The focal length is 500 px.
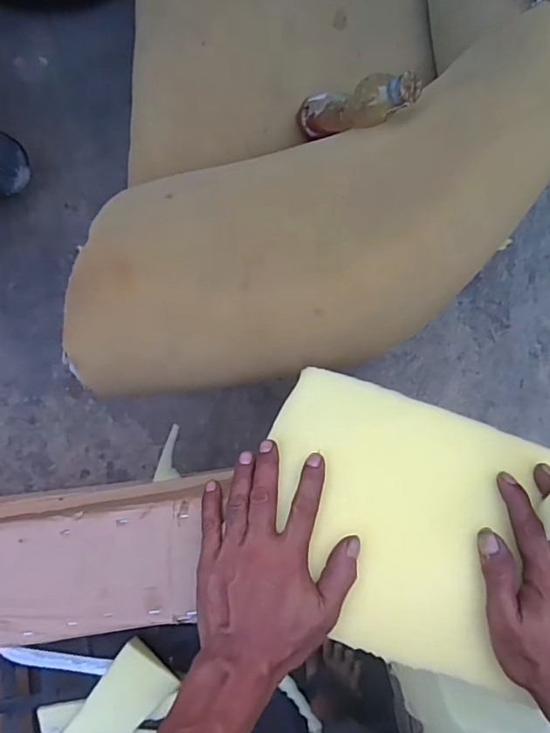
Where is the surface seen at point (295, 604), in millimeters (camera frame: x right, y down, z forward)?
(15, 178, 378)

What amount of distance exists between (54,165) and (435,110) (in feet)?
3.44

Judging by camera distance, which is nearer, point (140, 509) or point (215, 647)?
point (215, 647)

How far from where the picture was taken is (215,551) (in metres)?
0.41

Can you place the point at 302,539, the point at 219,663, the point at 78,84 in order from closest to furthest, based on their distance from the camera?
the point at 219,663 < the point at 302,539 < the point at 78,84

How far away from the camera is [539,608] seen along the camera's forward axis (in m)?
0.38

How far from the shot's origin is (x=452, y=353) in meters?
1.20

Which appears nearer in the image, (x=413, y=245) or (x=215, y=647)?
(x=215, y=647)

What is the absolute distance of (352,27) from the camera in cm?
77.7

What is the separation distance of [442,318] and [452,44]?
0.59 meters

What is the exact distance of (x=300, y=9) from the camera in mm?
770

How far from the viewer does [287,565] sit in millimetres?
388

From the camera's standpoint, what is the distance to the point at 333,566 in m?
0.39

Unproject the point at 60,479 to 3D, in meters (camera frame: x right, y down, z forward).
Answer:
(-0.504, 0.266, 1.187)

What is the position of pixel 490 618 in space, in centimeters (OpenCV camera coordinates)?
(16.6, 19.4, 38.9)

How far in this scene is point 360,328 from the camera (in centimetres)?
56.1

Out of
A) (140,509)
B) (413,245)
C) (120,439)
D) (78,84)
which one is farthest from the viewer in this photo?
(78,84)

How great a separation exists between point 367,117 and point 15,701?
119.3 cm

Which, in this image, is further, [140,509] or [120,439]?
[120,439]

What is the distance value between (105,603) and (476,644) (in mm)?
310

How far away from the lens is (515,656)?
0.38 metres

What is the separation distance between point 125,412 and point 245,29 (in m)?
0.81

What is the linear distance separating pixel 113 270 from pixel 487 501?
17.82 inches
